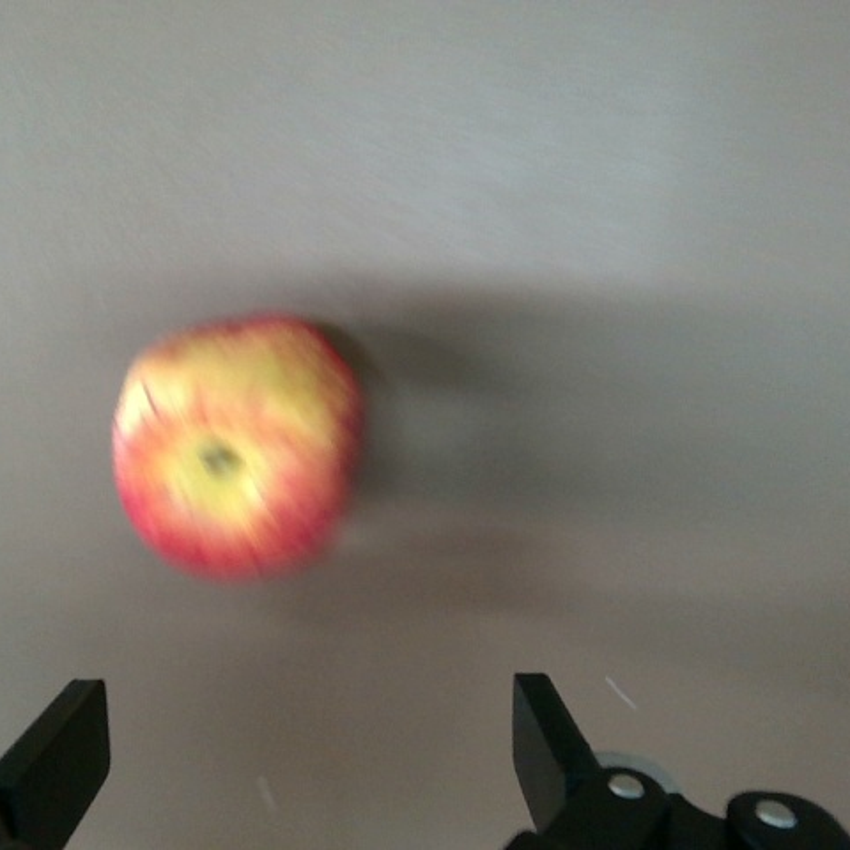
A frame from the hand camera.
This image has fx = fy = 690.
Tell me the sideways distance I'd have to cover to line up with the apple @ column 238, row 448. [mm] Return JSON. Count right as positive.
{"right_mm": -18}
